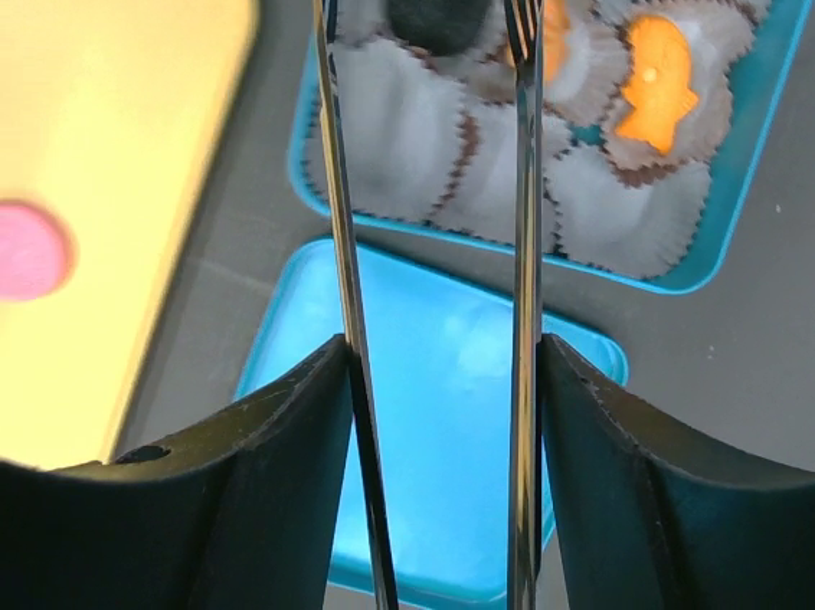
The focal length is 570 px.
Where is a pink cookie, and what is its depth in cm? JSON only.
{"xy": [33, 243], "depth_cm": 25.4}
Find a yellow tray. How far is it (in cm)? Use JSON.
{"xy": [130, 13], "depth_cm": 24.3}
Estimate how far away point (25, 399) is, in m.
0.28
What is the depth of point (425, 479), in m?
0.31
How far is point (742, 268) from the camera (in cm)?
30.7
